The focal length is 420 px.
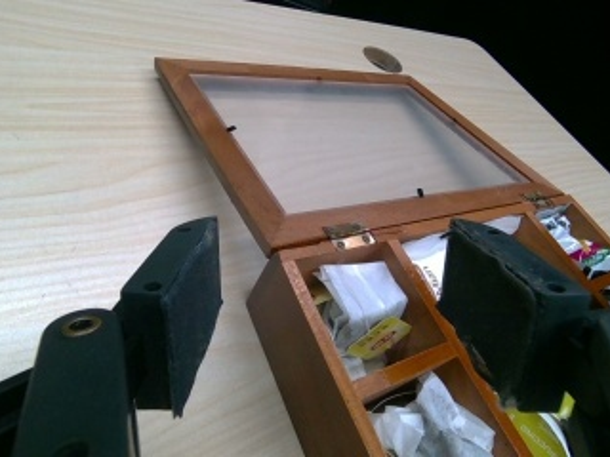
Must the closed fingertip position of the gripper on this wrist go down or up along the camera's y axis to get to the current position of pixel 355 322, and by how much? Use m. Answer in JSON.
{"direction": "down", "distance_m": 0.033}

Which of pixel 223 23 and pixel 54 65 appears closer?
pixel 54 65

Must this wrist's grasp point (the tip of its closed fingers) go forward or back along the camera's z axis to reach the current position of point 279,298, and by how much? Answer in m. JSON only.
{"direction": "forward", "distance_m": 0.071}

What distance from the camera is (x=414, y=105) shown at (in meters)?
0.396

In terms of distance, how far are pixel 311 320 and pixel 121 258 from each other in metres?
0.106

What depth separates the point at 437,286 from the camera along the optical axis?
0.230 metres

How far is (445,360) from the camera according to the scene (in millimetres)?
179

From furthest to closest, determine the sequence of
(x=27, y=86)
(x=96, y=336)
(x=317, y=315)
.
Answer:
(x=27, y=86) → (x=317, y=315) → (x=96, y=336)

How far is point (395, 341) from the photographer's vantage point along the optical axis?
206 millimetres

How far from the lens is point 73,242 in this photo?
0.665 ft

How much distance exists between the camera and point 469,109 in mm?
474

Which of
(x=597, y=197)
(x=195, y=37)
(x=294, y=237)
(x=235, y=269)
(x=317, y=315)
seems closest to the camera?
(x=317, y=315)

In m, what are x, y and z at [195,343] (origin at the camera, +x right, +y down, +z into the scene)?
(-0.022, 0.023, 0.081)

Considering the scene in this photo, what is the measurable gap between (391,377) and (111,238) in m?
0.152

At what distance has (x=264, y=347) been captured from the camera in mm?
205

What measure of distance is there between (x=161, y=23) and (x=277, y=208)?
242 mm

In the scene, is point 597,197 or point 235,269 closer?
point 235,269

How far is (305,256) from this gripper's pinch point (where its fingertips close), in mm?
74

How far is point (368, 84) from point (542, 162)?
22.5 centimetres

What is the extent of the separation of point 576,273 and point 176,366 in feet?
0.879

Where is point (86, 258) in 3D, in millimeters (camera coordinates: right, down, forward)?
(-107, 14, 200)

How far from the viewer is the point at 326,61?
0.416m

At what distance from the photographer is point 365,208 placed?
0.753 feet

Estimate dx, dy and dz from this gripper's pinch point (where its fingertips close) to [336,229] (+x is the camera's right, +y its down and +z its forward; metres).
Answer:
(0.008, -0.007, 0.093)

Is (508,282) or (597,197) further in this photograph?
(597,197)

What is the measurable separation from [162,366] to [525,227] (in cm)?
27.1

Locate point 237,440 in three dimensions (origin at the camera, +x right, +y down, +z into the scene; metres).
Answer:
(-0.029, 0.092, 0.177)
